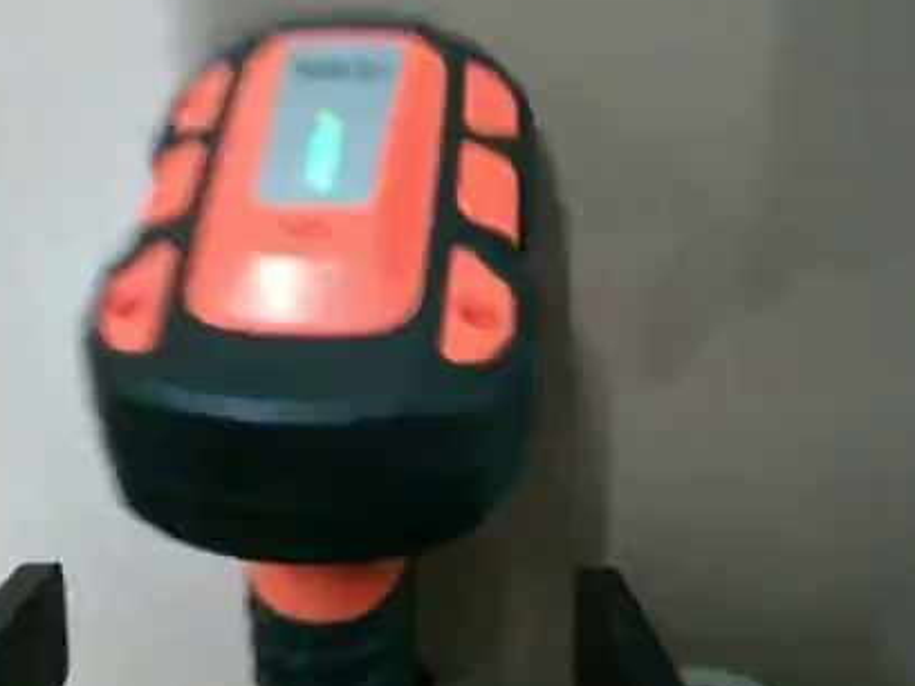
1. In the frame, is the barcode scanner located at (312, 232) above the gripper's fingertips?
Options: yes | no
yes
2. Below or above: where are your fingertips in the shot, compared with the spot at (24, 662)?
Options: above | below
above
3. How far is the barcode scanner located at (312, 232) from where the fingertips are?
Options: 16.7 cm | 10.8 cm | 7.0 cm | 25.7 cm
7.0 cm
